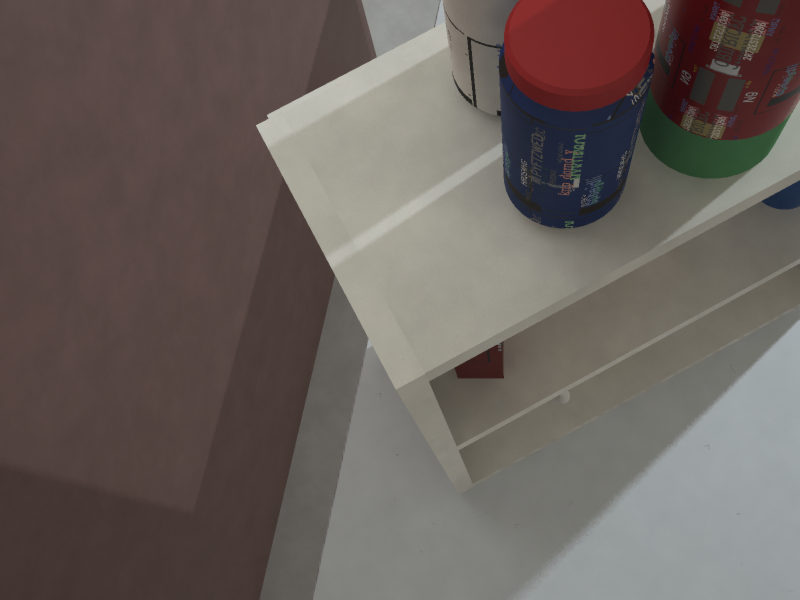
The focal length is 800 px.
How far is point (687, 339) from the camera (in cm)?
85.9
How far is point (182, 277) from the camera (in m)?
1.006
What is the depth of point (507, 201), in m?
0.454
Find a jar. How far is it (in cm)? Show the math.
Pixel: (572, 104)
Opposite edges: (501, 114), (642, 114)
Apparent span = 642 − 501 = 141 px
Actual span ≈ 6.2 cm
Depth = focal length × actual span / apparent span = 800 × 6.2 / 141 = 35.2 cm
